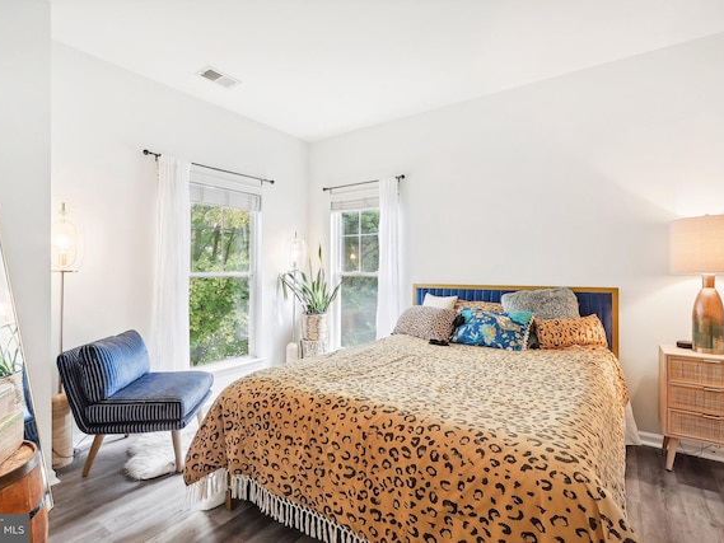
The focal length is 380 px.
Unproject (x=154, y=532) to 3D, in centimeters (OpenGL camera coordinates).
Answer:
(-98, -124, -176)

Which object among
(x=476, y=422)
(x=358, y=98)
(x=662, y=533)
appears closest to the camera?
(x=476, y=422)

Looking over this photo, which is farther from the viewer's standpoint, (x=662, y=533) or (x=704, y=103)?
(x=704, y=103)

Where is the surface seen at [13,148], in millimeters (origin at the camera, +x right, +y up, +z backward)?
(-1896, 671, -1992)

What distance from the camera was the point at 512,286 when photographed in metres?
3.39

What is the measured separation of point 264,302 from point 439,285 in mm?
1871

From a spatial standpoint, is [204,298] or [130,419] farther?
[204,298]

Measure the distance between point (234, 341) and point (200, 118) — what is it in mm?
2202

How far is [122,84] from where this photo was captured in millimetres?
2896

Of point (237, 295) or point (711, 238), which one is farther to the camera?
point (237, 295)

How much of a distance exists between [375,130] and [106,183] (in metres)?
2.65

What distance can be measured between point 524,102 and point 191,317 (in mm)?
3545

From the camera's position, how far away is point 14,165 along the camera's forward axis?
6.54ft

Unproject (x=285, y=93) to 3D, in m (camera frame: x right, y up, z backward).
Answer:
(-0.69, 1.59, -3.37)

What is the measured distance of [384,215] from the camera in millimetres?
3990

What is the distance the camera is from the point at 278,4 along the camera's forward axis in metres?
2.23

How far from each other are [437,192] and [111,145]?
2.84 m

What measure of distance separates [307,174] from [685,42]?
11.6 feet

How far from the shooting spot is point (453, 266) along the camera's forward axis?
371 cm

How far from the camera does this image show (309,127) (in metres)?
4.21

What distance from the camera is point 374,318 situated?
14.0 feet

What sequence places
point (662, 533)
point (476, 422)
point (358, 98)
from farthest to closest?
point (358, 98), point (662, 533), point (476, 422)

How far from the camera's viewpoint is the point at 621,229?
296 centimetres
